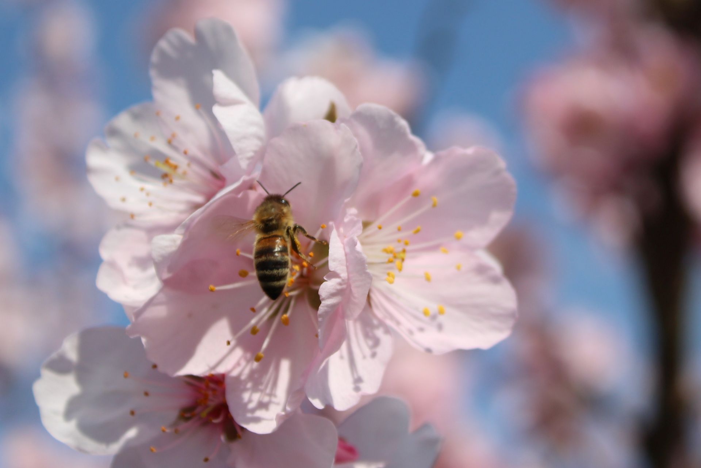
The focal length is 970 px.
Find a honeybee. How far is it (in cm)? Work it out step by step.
Pixel: (271, 240)
Edge pixels: (259, 181), (279, 296)
Apparent size = sqrt((279 - 259)^2 + (296 - 181)^2) = 117 px
Physical size ≈ 1.4 cm
Distance = focal length * physical size / apparent size = 970 * 1.4 / 117 = 11.6 cm
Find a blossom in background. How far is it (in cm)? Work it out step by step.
Pixel: (412, 258)
Edge pixels: (351, 406), (446, 151)
Apparent size = sqrt((446 - 351)^2 + (406 - 151)^2) = 272 px
Physical size ≈ 3.3 cm
Distance = focal length * physical size / apparent size = 970 * 3.3 / 272 = 11.8 cm
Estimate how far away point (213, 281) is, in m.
0.112
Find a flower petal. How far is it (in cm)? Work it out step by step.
Pixel: (449, 201)
Edge pixels: (369, 227), (514, 182)
Apparent size = sqrt((514 - 369)^2 + (227 - 182)^2) = 152 px
Physical size ≈ 1.9 cm
Distance = focal length * physical size / apparent size = 970 * 1.9 / 152 = 12.1 cm
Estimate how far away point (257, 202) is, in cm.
11.3
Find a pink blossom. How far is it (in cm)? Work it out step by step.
Pixel: (232, 287)
Edge pixels: (212, 371), (322, 121)
Apparent size = sqrt((322 - 212)^2 + (371 - 121)^2) = 273 px
Physical size ≈ 3.1 cm
Distance = focal length * physical size / apparent size = 970 * 3.1 / 273 = 11.0 cm
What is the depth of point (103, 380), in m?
0.114
